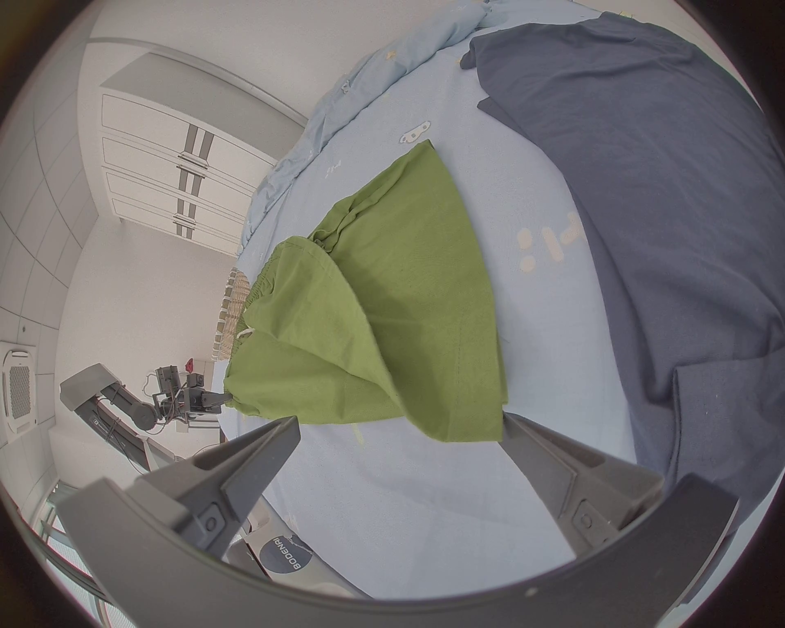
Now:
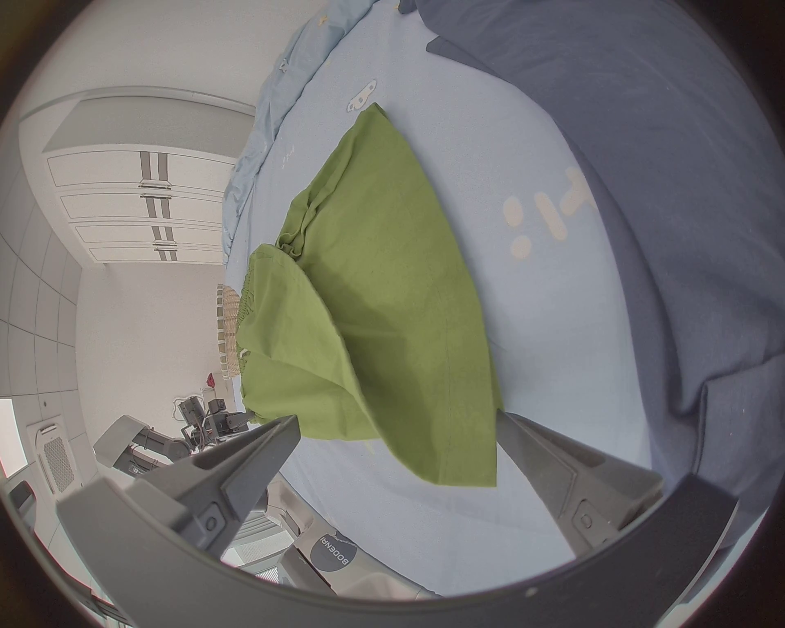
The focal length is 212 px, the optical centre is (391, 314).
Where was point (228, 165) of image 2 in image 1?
[267, 164]
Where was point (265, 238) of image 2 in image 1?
[296, 233]
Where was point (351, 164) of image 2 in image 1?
[398, 184]
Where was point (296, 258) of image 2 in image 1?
[327, 252]
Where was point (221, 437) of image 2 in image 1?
[192, 412]
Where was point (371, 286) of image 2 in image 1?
[398, 282]
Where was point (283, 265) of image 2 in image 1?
[313, 255]
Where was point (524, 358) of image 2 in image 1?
[523, 348]
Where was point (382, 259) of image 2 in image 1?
[413, 261]
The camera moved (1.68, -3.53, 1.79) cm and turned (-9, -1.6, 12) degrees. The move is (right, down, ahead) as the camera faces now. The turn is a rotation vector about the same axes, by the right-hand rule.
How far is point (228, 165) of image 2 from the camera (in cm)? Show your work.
Match in image 1: (267, 164)
Lens distortion: too large to triangulate
Depth ≈ 91.2 cm
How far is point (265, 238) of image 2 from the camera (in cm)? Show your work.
Match in image 1: (296, 233)
Lens distortion: too large to triangulate
Depth ≈ 39.0 cm
